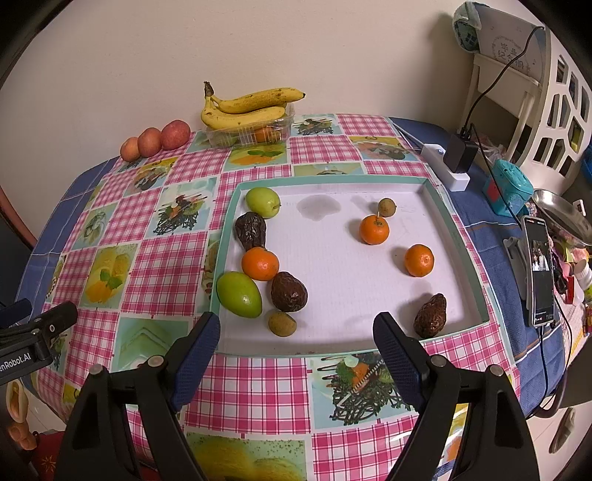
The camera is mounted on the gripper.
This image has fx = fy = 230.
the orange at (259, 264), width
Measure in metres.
0.039 m
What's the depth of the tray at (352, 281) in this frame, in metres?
0.242 m
